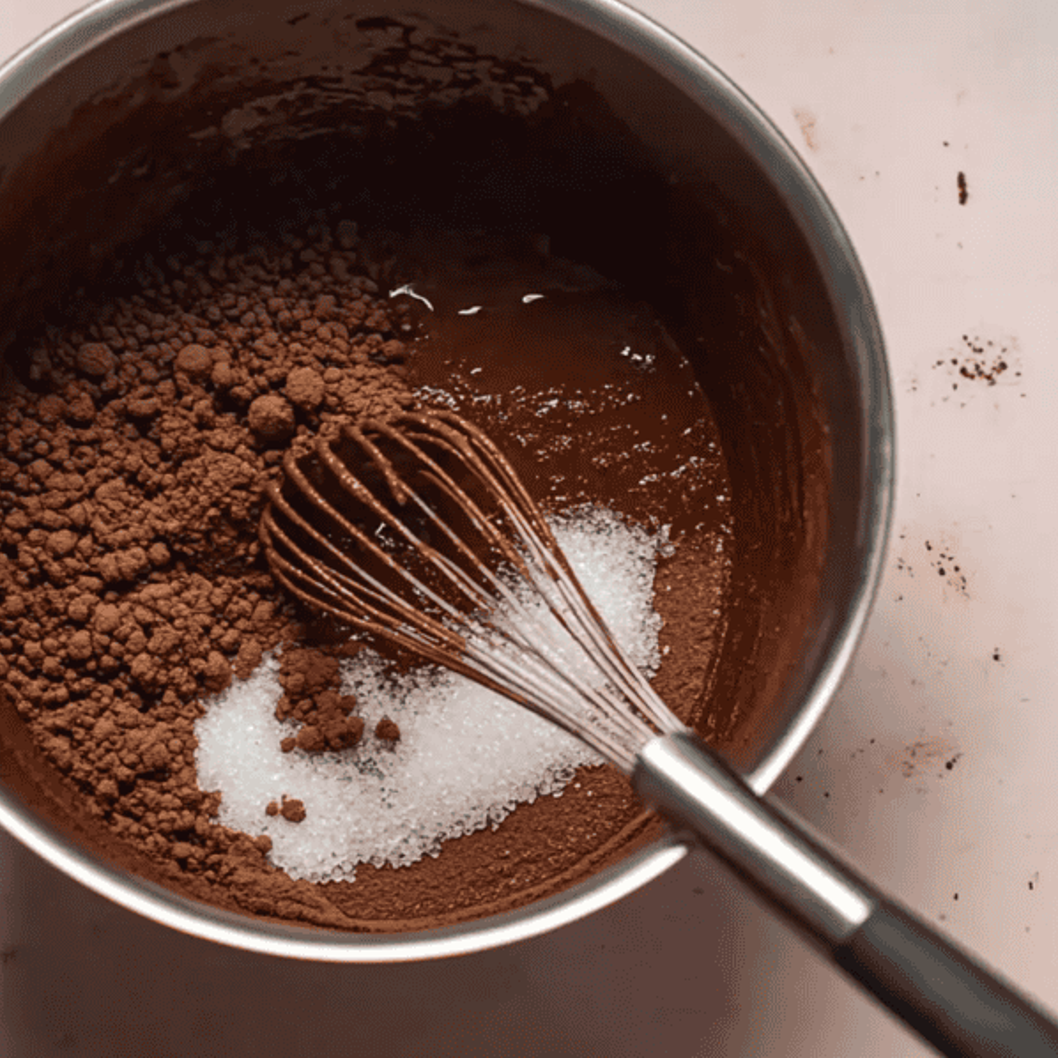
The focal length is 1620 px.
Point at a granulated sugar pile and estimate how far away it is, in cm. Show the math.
Pixel: (432, 742)
Opposite edges: (237, 828), (650, 607)
Apparent size = sqrt((650 - 237)**2 + (828 - 607)**2) = 468 px
Actual size ~ 8.7 cm
Distance from the camera = focal length * actual size / apparent size = 1620 * 8.7 / 468 = 30.1 cm
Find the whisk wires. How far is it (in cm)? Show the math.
Pixel: (457, 572)
Opposite edges: (291, 455), (674, 731)
Apparent size = sqrt((674 - 291)**2 + (731 - 455)**2) = 472 px
Actual size ~ 8.9 cm
Distance from the camera = focal length * actual size / apparent size = 1620 * 8.9 / 472 = 30.5 cm
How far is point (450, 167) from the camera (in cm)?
32.4
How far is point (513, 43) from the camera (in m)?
0.289
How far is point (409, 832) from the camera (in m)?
0.299
